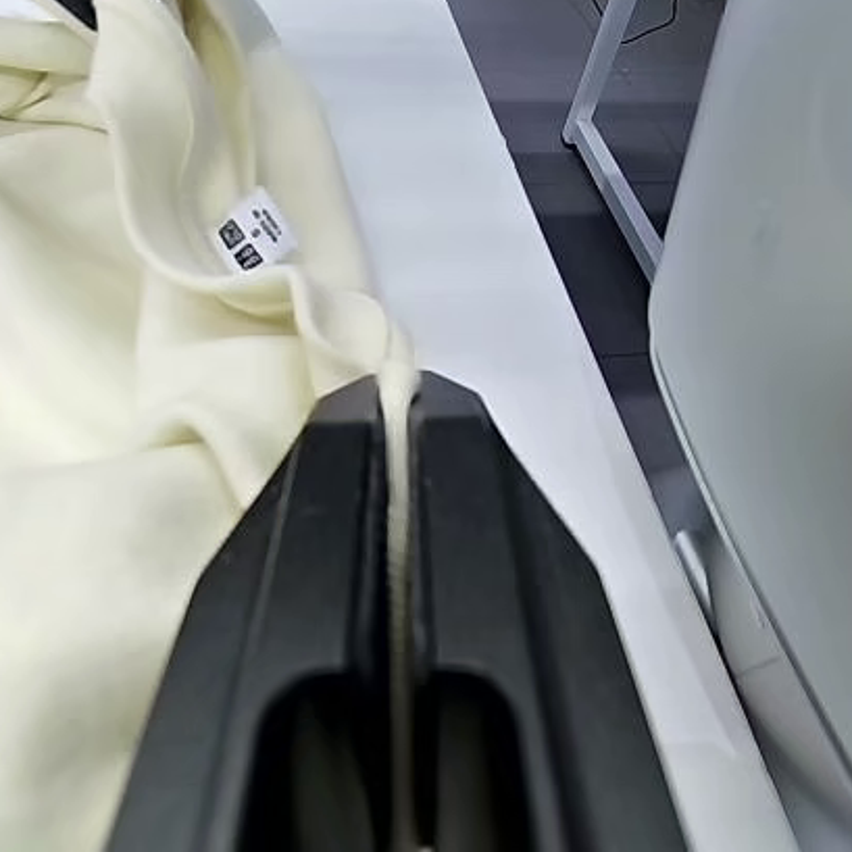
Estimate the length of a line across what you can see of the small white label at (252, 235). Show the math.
True size ≈ 1.4 cm
Endpoints: (224, 252), (281, 218)
Size in pixels = √((281 - 224)² + (252 - 218)²) = 66 px
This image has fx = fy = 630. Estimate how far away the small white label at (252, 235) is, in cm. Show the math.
Depth = focal length · true size / size in pixels = 630 · 1.4 / 66 = 13.4 cm
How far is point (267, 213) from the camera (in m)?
0.14
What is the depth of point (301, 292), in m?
0.11
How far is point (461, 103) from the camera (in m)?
0.25
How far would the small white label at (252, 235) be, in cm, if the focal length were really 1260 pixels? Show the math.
Depth = focal length · true size / size in pixels = 1260 · 1.4 / 66 = 26.7 cm
